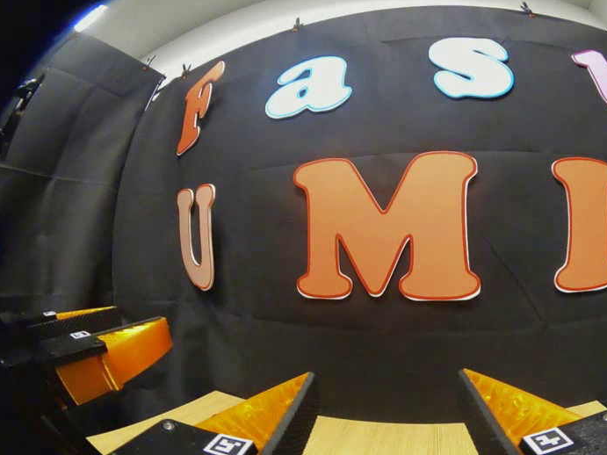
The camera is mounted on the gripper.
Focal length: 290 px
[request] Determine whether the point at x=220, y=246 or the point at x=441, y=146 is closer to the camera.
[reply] point at x=441, y=146
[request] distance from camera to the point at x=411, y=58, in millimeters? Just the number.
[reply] 516
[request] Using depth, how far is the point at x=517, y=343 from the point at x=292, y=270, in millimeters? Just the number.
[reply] 480
